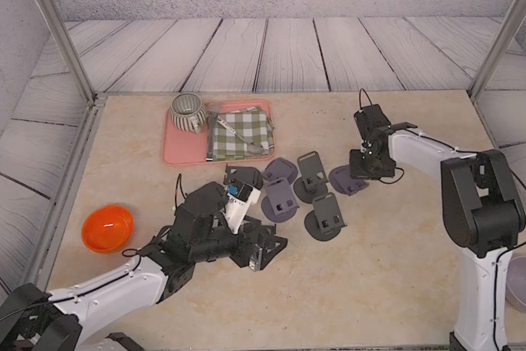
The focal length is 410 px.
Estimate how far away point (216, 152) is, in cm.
107.1
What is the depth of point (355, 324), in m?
0.818
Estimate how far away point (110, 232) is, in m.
0.917
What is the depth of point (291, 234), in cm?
94.7
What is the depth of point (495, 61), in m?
1.152
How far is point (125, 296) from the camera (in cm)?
53.5
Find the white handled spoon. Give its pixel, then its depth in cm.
(257, 148), 107.8 cm
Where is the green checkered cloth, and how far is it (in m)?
(253, 125), 1.144 m
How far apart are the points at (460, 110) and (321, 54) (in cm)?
44.7
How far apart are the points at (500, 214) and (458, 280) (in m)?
0.141
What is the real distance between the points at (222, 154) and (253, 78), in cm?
28.9
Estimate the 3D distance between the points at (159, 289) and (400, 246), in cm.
57.4
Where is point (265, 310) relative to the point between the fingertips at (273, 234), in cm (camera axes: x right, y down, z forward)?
-1.5, 16.2, 2.0
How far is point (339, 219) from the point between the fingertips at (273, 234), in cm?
17.9
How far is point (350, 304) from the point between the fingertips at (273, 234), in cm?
22.2
